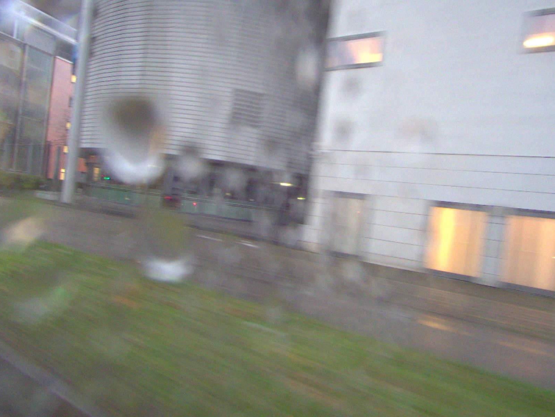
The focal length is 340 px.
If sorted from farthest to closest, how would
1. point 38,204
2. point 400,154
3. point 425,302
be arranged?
point 38,204
point 400,154
point 425,302

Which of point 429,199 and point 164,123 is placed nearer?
point 429,199

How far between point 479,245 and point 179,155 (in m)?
15.8

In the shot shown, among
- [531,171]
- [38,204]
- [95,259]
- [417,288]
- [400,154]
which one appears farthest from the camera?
[38,204]

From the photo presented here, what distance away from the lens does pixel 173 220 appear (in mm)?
17078

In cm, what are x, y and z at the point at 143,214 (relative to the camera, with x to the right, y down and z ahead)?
(-707, 32, 1810)

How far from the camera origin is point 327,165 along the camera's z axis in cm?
1218

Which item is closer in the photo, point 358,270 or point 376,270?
point 358,270

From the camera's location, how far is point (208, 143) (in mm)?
19891

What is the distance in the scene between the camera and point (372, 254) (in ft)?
36.9

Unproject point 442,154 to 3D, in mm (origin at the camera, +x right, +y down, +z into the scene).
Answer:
(4996, -1562, 10428)

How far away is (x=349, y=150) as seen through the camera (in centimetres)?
1185

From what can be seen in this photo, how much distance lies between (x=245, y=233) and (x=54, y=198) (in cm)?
1336

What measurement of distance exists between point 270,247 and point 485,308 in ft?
23.0

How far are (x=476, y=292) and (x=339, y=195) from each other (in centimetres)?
507

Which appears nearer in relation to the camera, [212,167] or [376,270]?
[376,270]

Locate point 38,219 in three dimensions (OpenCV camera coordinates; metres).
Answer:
(-8.50, 0.38, 12.15)

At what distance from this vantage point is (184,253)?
8912 mm

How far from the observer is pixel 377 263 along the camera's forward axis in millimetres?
11121

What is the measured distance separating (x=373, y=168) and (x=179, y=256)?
6.81m

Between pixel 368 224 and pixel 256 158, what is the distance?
1033 cm

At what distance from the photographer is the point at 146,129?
2034 centimetres

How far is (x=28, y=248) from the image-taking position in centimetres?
659
